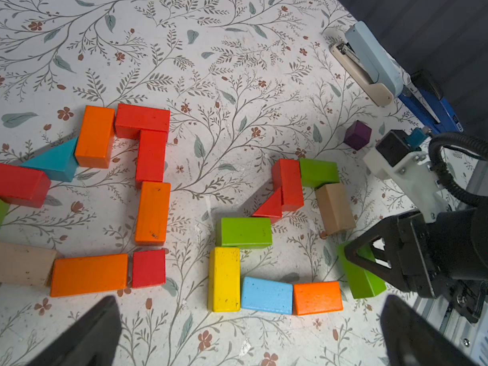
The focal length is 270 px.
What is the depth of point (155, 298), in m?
0.274
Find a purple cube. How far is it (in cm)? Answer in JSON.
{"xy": [359, 132], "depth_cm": 42.8}
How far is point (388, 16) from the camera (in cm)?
63.3
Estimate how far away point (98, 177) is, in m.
0.303
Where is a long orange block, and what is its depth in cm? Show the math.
Pixel: (96, 134)
Endpoints: (90, 167), (100, 107)
Span in the image = sqrt((100 - 90)^2 + (167 - 107)^2) = 61 px
True span ≈ 6.5 cm
Depth = focal length * true span / span in the image = 270 * 6.5 / 61 = 28.8 cm
